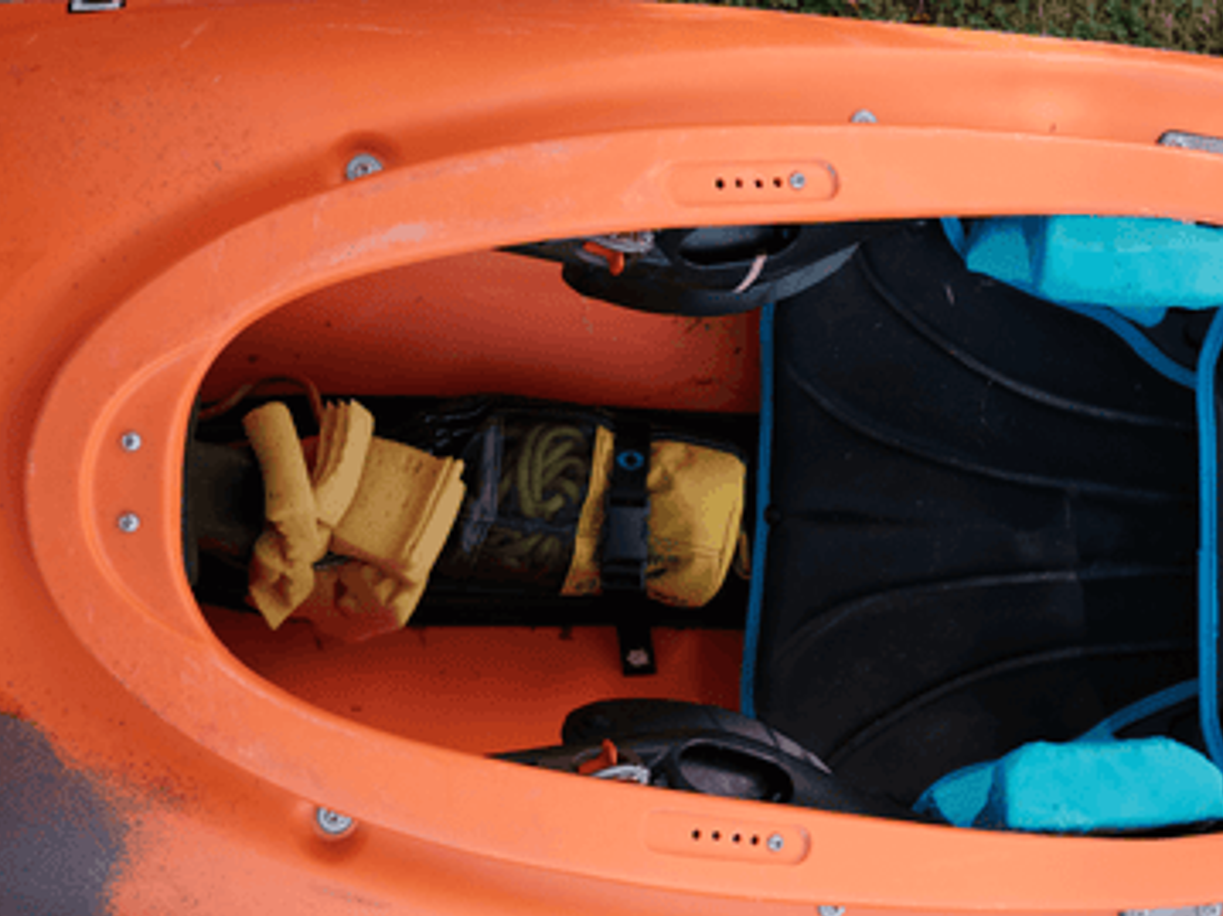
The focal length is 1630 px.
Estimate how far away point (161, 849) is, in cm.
80.7
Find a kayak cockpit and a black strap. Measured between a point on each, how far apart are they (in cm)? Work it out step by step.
Kayak cockpit: pixel (924, 519), depth ≈ 106.1 cm
Black strap: pixel (628, 549), depth ≈ 100.0 cm
Difference across the image ≈ 18.8 cm
Depth difference = 106.1 − 100.0 = 6.1 cm
Total distance = √(difference across the image² + depth difference²) = √(18.8² + 6.1²) = 19.8 cm
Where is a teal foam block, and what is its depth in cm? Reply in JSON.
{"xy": [1081, 788], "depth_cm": 87.8}
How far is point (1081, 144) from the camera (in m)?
0.85
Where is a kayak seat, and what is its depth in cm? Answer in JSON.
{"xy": [1085, 526], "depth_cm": 106.0}
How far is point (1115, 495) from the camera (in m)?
1.06
